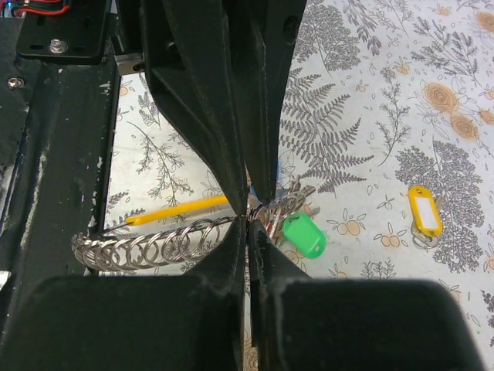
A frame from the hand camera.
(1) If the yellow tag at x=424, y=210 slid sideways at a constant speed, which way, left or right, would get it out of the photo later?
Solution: left
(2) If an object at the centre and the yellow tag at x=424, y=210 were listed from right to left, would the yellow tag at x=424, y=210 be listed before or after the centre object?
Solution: before
